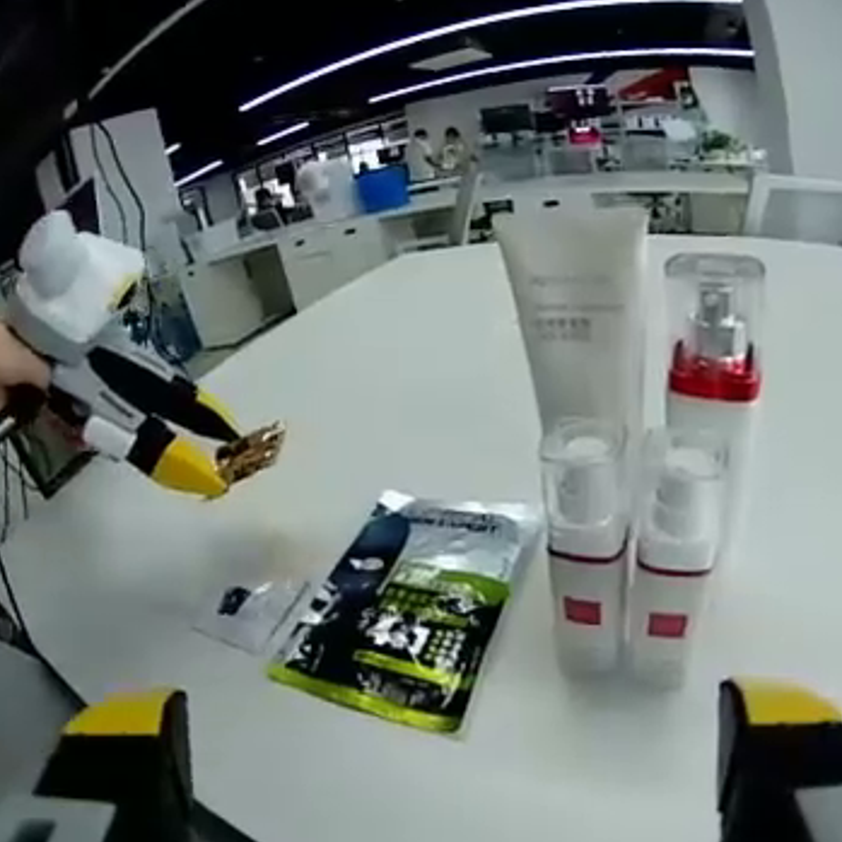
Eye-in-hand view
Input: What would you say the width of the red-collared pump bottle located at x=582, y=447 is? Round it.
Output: Width-wise, the red-collared pump bottle located at x=582, y=447 comes in at 3 centimetres.
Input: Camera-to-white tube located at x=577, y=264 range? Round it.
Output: The camera depth at the white tube located at x=577, y=264 is 18 centimetres.
